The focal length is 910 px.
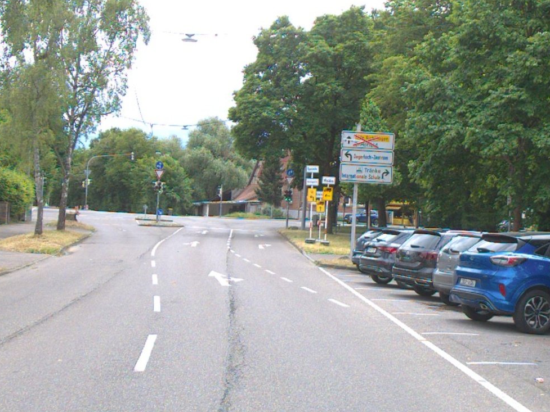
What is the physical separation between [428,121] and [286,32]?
3043 cm

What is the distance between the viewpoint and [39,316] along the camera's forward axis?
48.7ft

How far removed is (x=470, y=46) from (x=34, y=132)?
1840 centimetres

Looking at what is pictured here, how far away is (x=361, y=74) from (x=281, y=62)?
747cm

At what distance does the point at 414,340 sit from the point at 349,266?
17.4 m

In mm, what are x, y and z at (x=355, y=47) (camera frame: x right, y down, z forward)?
(4921, -9252, 55686)

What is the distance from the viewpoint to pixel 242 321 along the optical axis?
1392cm

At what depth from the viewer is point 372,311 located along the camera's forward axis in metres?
15.3

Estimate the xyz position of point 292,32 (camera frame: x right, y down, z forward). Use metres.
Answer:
(1.10, -10.27, 56.43)

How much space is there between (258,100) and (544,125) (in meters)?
30.2

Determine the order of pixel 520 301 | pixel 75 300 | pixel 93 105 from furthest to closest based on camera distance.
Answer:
pixel 93 105 → pixel 75 300 → pixel 520 301

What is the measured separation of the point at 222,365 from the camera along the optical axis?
9704 millimetres

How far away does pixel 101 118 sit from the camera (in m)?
47.7

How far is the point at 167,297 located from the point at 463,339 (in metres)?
7.67

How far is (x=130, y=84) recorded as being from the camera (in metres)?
45.0

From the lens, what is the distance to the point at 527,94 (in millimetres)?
25930

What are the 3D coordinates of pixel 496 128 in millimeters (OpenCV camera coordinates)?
(6441, -2132, 26440)

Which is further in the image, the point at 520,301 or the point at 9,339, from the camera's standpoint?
the point at 520,301

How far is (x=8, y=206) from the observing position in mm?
52177

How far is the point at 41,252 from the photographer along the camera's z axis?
32768 millimetres

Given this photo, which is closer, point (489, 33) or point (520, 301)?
point (520, 301)

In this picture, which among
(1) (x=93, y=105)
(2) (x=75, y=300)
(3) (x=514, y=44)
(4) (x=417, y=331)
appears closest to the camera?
(4) (x=417, y=331)

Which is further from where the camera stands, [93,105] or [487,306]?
[93,105]
